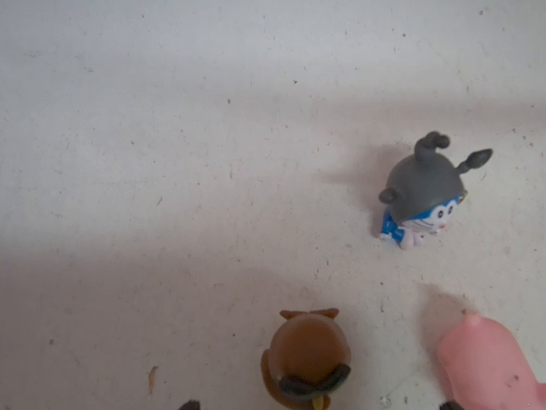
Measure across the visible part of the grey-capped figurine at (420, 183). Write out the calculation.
Real size ≈ 2.6 cm
Edge pixels: (394, 166), (455, 206)
Apparent size = √((455 − 394)² + (206 − 166)²) = 73 px
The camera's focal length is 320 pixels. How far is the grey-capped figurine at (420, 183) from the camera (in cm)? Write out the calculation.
Depth = focal length × real size / apparent size = 320 × 2.6 / 73 = 11.4 cm
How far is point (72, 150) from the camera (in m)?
0.15
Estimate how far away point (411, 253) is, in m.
0.15
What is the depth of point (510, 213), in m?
0.16
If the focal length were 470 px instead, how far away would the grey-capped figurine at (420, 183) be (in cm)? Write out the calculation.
Depth = focal length × real size / apparent size = 470 × 2.6 / 73 = 16.7 cm
